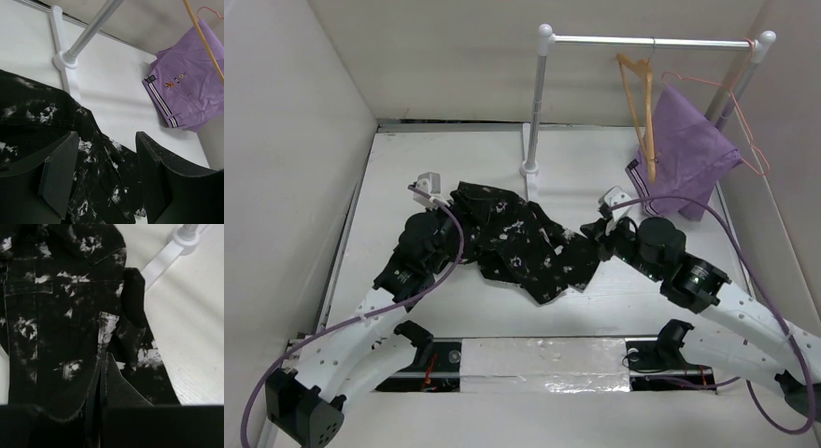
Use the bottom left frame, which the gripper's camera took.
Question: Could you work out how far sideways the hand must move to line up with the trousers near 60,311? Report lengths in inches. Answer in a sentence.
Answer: The left-right offset of the trousers near 60,311 with respect to the end effector is 2.6 inches left.

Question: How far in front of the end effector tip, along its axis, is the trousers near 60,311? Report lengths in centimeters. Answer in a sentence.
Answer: The gripper's remaining advance to be level with the trousers near 60,311 is 15.8 centimeters.

